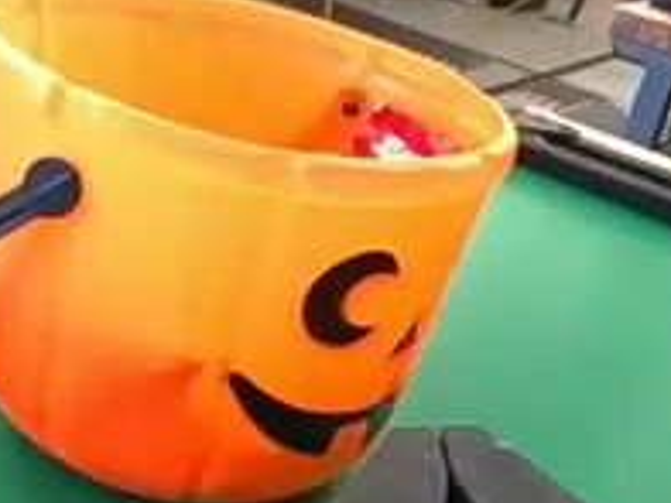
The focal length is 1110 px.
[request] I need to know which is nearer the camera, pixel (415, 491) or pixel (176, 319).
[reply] pixel (415, 491)
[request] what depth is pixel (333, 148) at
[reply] 17.1 inches
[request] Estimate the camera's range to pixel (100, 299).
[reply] 12.0 inches
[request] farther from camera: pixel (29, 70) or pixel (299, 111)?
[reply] pixel (299, 111)
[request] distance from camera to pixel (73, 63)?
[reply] 15.9 inches
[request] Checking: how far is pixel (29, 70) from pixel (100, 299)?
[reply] 2.5 inches
